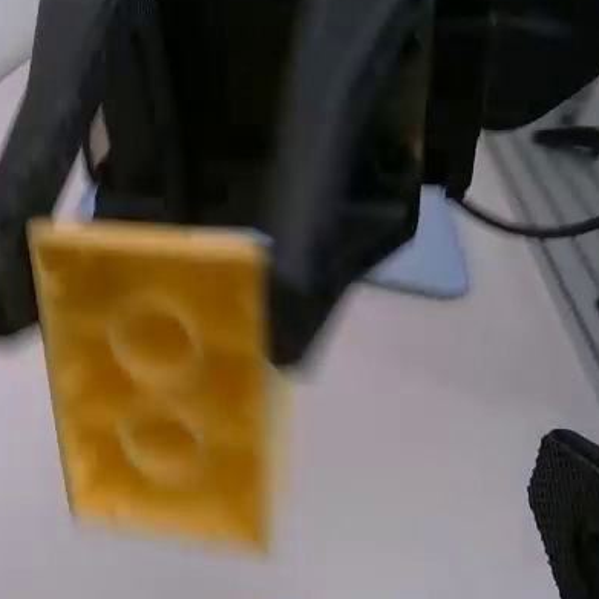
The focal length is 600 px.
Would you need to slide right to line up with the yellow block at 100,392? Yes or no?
no
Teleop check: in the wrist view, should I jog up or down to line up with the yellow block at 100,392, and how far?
up 0.023m
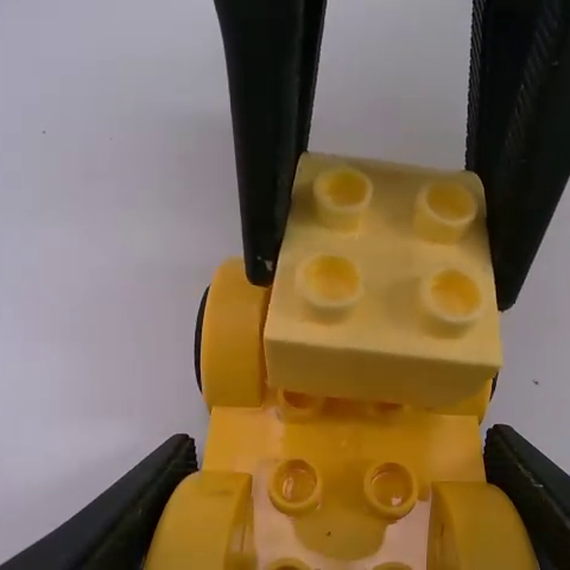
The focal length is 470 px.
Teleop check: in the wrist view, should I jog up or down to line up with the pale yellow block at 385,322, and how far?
up 0.039m
